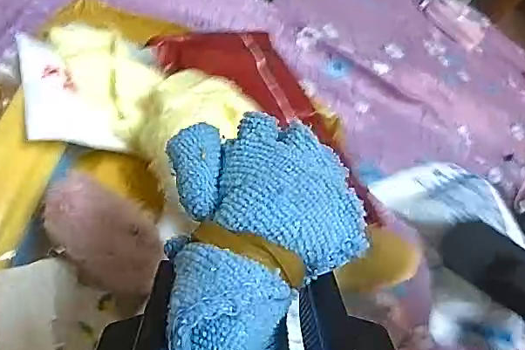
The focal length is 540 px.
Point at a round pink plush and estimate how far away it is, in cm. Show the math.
Position in the image: (109, 236)
Edges: (80, 272), (123, 197)
Size in the image = sqrt((123 - 80)**2 + (272 - 197)**2) = 86 px
True size ~ 3.2 cm
Depth = focal length * true size / size in the image = 540 * 3.2 / 86 = 20.1 cm
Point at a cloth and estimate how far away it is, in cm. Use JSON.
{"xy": [274, 184], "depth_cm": 11.3}
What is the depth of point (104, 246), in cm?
18.9
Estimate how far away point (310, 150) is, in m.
0.120
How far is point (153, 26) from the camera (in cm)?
31.7
